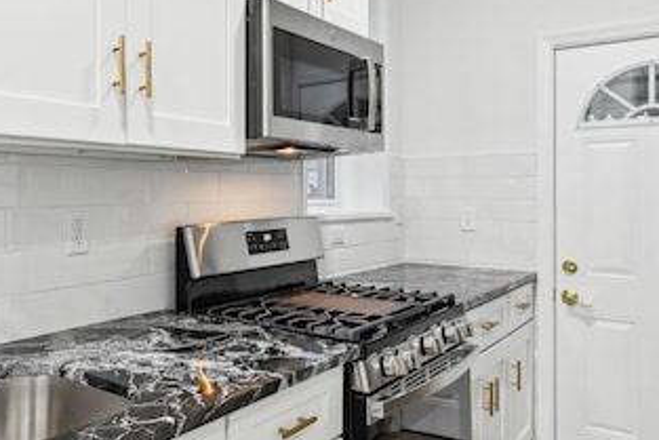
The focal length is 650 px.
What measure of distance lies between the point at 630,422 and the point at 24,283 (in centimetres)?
274

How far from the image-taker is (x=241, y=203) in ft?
7.70

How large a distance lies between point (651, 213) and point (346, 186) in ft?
4.38

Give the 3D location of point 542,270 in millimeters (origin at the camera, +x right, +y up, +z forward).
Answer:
(977, -230, 3323)

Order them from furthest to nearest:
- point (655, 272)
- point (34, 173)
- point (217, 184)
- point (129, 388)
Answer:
1. point (655, 272)
2. point (217, 184)
3. point (34, 173)
4. point (129, 388)

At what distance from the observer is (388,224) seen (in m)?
3.44

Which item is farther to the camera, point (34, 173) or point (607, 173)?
point (607, 173)

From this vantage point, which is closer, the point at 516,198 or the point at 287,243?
the point at 287,243

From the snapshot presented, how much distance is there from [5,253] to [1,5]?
0.63 m

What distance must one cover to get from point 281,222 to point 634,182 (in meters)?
1.70

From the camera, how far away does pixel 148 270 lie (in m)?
1.94

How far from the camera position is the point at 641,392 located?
3.18 metres

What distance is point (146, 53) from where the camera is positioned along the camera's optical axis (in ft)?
4.72

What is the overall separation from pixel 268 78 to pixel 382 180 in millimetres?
1693

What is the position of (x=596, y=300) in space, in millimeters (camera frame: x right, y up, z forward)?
(1187, -355, 3250)

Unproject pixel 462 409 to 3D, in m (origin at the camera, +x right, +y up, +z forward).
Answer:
(0.40, -0.60, 2.23)

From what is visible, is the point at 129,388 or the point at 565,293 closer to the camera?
the point at 129,388

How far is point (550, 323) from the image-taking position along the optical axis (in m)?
3.34

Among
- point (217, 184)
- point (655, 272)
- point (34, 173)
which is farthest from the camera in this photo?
point (655, 272)

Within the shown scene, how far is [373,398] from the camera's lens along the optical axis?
5.50ft

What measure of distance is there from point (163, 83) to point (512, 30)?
2336 millimetres

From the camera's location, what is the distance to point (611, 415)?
3241mm

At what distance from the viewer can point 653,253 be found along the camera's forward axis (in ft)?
10.3
